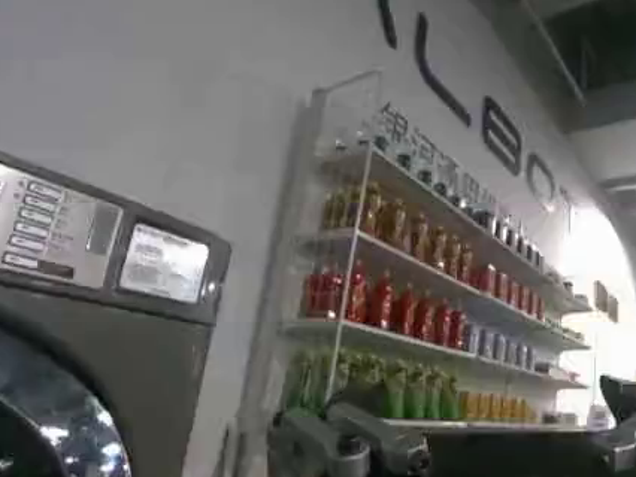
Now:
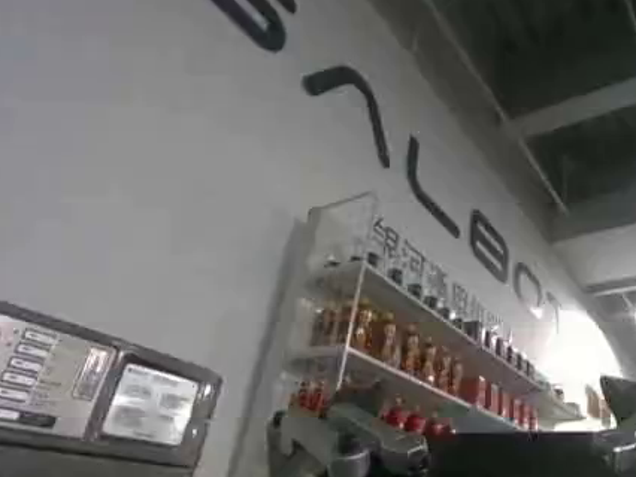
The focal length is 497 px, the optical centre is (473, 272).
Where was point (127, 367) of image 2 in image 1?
[136, 226]
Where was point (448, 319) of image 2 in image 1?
[458, 208]
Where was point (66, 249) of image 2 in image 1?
[68, 127]
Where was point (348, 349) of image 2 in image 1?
[358, 233]
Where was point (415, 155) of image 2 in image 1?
[424, 35]
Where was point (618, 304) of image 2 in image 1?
[633, 201]
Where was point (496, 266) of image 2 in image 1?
[508, 157]
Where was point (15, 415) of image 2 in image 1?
[34, 263]
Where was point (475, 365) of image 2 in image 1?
[485, 254]
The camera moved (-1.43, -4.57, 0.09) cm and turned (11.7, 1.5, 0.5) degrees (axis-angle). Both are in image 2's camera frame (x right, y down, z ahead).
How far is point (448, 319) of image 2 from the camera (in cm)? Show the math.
In image 1: (458, 208)
Lens distortion: small
Without the rotation = (458, 208) rotated by (-11.7, -1.5, -0.5) degrees = (445, 310)
Disparity in y = 310 - 319 = -9 px, too small to triangulate
Estimated depth ≈ 228.1 cm
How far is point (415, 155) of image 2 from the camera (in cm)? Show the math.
In image 1: (424, 35)
Lens distortion: small
Without the rotation = (424, 35) rotated by (-11.7, -1.5, -0.5) degrees = (413, 150)
Disparity in y = 150 - 155 = -5 px, too small to triangulate
Estimated depth ≈ 299.5 cm
